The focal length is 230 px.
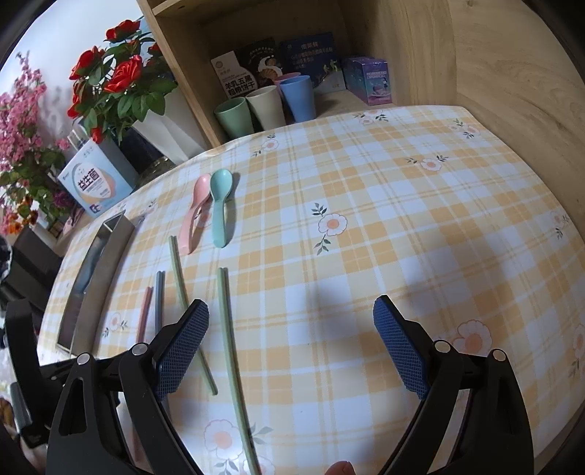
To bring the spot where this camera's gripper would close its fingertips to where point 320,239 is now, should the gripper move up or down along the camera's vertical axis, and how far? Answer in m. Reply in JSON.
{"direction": "up", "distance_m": 0.040}

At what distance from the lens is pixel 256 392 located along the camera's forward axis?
0.488 feet

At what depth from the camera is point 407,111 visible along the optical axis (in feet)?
1.11

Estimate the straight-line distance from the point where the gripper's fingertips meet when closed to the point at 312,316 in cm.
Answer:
5.7

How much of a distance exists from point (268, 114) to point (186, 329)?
0.46 metres

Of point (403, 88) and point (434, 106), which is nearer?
point (434, 106)

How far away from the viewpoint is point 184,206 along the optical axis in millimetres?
344

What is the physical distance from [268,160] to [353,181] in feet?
0.50

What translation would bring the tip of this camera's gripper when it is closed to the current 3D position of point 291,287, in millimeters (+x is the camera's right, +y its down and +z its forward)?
(1, 4, 71)

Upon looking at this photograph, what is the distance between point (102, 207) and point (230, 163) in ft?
1.92

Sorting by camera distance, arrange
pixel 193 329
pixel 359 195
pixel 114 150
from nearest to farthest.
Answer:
pixel 193 329
pixel 359 195
pixel 114 150

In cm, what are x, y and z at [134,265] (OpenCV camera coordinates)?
(-24.2, 3.6, 29.4)

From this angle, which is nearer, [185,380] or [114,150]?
[185,380]

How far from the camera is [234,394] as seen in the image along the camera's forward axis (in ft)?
0.49

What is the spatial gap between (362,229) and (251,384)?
0.574 feet

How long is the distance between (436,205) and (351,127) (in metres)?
0.23

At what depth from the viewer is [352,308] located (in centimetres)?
17.1

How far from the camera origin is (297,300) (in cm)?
19.0

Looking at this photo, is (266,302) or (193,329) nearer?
(193,329)

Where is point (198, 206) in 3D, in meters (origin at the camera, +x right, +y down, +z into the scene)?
(-0.128, -0.051, 0.301)

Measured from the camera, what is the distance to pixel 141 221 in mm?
371

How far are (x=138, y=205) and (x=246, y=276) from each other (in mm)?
377

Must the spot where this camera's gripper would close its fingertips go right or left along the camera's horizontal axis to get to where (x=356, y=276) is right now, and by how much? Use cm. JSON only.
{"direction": "right", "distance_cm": 5.7}

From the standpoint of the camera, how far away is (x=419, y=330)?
77mm

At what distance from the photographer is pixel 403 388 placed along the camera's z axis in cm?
12.0

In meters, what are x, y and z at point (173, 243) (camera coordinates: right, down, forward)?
(-0.160, 0.001, 0.287)

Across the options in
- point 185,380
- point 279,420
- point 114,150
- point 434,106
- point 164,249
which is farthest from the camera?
point 114,150
